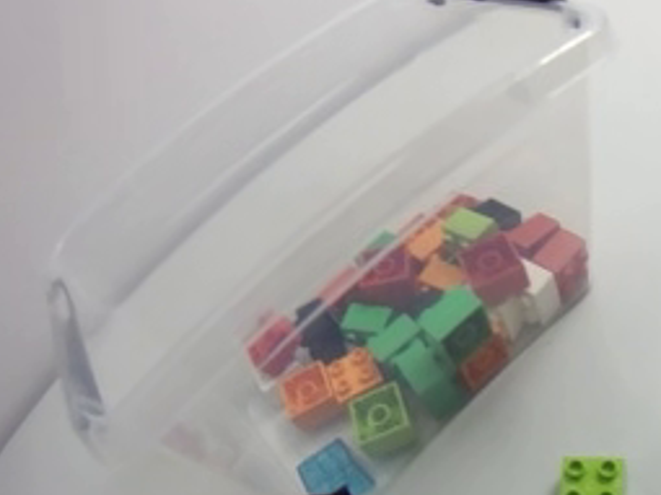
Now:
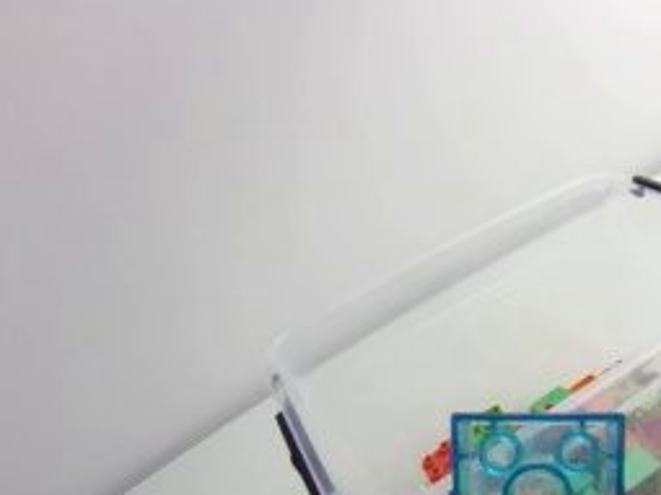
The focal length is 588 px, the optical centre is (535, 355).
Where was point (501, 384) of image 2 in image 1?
[308, 239]
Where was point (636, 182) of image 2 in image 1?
out of view
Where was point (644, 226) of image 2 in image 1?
[442, 35]
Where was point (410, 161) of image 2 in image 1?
[227, 26]
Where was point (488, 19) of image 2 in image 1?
out of view
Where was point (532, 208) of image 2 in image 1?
[317, 38]
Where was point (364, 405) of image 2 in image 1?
[164, 290]
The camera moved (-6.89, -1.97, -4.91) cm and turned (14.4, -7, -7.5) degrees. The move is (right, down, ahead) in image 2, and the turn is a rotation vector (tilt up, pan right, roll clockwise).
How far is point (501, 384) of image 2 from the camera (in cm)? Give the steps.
Same point in image 1: (308, 239)
Lens distortion: too large to triangulate
Depth ≈ 44.2 cm
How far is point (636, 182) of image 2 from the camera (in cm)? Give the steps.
Same point in image 1: out of view, so can't triangulate
Depth ≈ 39.5 cm
